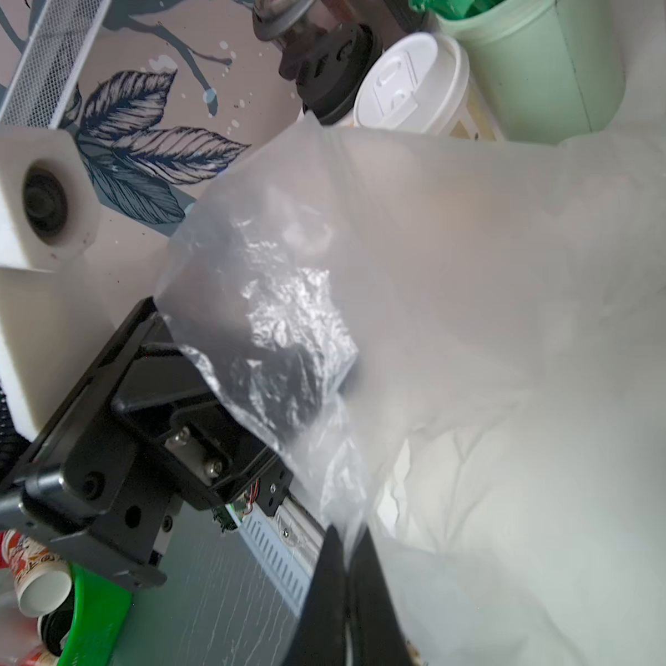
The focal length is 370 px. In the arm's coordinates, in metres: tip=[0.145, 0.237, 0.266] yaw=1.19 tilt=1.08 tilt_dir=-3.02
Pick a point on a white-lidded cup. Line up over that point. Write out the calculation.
White-lidded cup: pixel (418, 93)
Spot straight below the gripper: (589, 523)
Offset right in the picture: about -0.002 m
Offset up in the picture: about 0.228 m
Picture right, in the arm's axes = (cos(yaw), sin(yaw)) = (cos(1.19), sin(1.19)) = (0.372, 0.928)
Picture up, in the arm's axes = (-sin(yaw), cos(yaw)) = (-0.928, 0.372)
Move = offset right * picture right + offset up * picture up = -0.002 * (0.372, 0.928) + 0.228 * (-0.928, 0.372) = (-0.212, 0.083) m
Target = tip + move = (0.145, 0.237) + (-0.212, 0.083) = (-0.067, 0.320) m
Length of the move = sqrt((-0.212)^2 + 0.083^2) = 0.228 m
Lined up before the move (within 0.02 m)? 0.228 >= 0.02, so no
